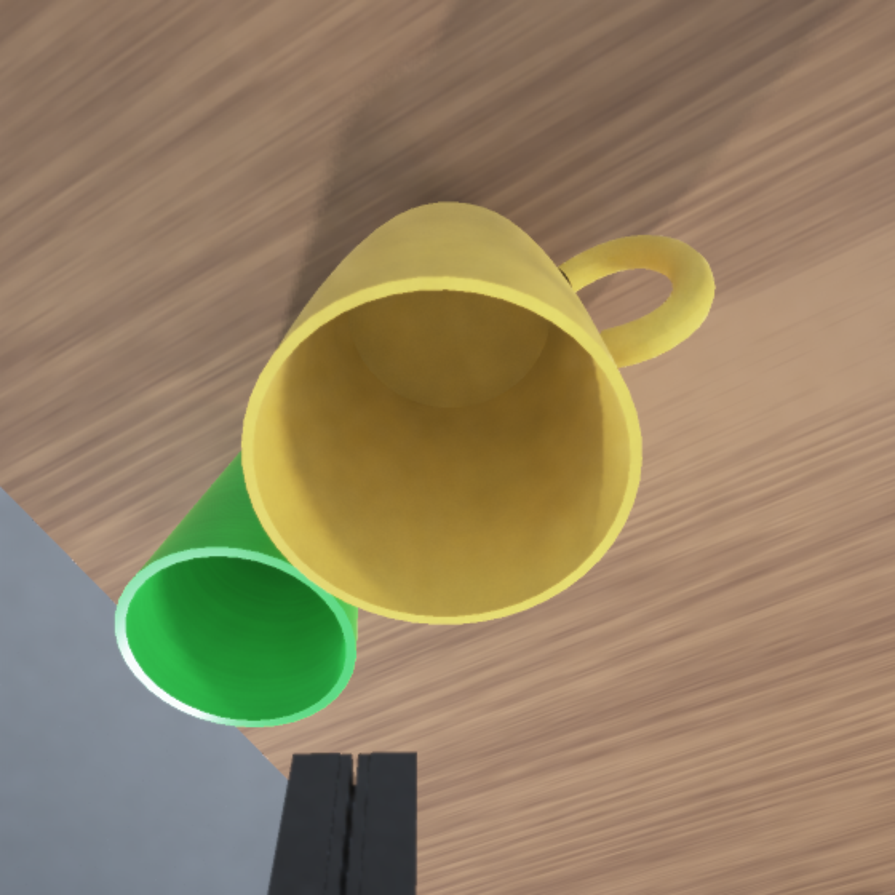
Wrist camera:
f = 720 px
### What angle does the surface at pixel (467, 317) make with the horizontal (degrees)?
0

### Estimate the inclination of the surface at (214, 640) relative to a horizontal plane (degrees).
84

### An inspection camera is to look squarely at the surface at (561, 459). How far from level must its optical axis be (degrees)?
2

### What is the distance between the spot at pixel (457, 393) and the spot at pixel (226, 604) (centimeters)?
11.5

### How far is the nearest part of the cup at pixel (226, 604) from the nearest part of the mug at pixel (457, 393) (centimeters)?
1.1

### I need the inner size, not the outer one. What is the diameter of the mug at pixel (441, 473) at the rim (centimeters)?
8.6

